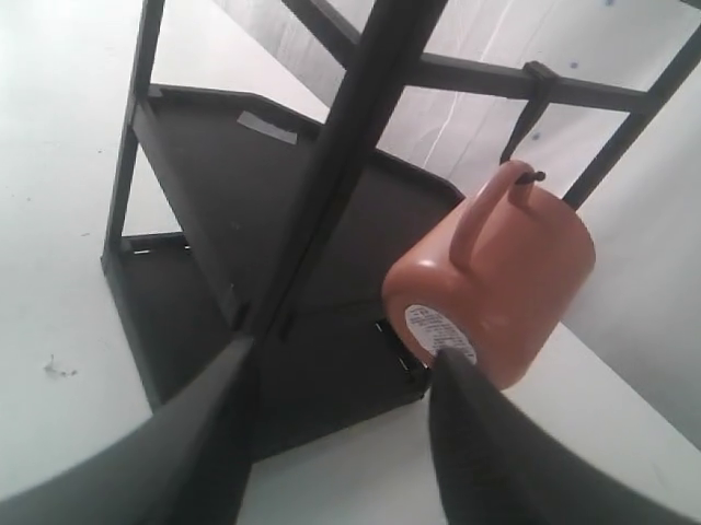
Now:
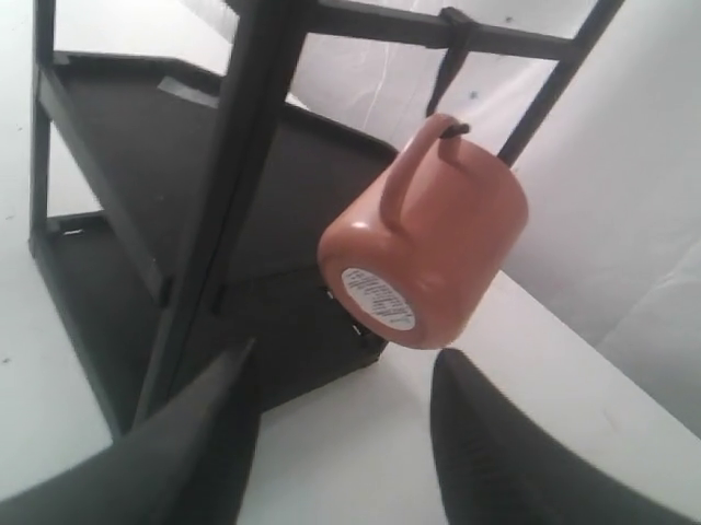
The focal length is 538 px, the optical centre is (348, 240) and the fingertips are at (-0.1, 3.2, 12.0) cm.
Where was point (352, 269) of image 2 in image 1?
[416, 306]
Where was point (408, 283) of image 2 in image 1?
[471, 323]
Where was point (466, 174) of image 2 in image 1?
[535, 219]
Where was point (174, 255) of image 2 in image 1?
[252, 281]
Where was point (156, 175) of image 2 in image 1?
[234, 204]
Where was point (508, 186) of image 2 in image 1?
[577, 233]
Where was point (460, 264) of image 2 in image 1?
[525, 307]
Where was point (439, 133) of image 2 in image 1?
[514, 179]
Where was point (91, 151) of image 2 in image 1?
[178, 178]
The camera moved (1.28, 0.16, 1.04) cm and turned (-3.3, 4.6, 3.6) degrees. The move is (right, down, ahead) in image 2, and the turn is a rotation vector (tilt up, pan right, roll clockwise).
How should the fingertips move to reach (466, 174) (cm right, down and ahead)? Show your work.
Same point in image 1: (535, 219)
Lens distortion: small
With the camera's turn undone = (535, 219) rotated by (3.3, -4.6, -3.6) degrees = (486, 179)
Disparity in x = 486 - 466 = 20 px
Pixels from centre = 486 - 348 = 138 px
Depth = (focal length * move right - pixels from centre * move ahead) / disparity = (538 * 1.28 - 138 * 1.04) / 20 = (688.64 - 143.52) / 20 = 545.12 / 20 = 27.3 cm
Right of the camera = (x - centre x) * depth / focal length = (466 - 348) * 27.3 / 538 = 6.0 cm
Down from the camera = (y - centre y) * depth / focal length = (174 - 240) * 27.3 / 538 = -3.3 cm
Offset = (right, down, depth) - fingertips = (6.0, -3.3, 27.3) - (-0.1, 3.2, 12.0) = (6.1, -6.5, 15.3) cm
If I closed now, would that point be between the fingertips? no
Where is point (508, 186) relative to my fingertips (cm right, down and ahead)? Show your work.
Same point in image 1: (577, 233)
Lens distortion: small
With the camera's turn undone = (577, 233) rotated by (3.3, -4.6, -3.6) degrees = (526, 190)
Disparity in x = 526 - 508 = 18 px
Pixels from centre = 526 - 348 = 178 px
Depth = (focal length * move right - pixels from centre * move ahead) / disparity = (538 * 1.28 - 178 * 1.04) / 18 = (688.64 - 185.12) / 18 = 503.52 / 18 = 28.0 cm
Right of the camera = (x - centre x) * depth / focal length = (508 - 348) * 28.0 / 538 = 8.3 cm
Down from the camera = (y - centre y) * depth / focal length = (186 - 240) * 28.0 / 538 = -2.8 cm
Offset = (right, down, depth) - fingertips = (8.3, -2.8, 28.0) - (-0.1, 3.2, 12.0) = (8.4, -6.0, 16.0) cm
If I closed now, would that point be between the fingertips? no
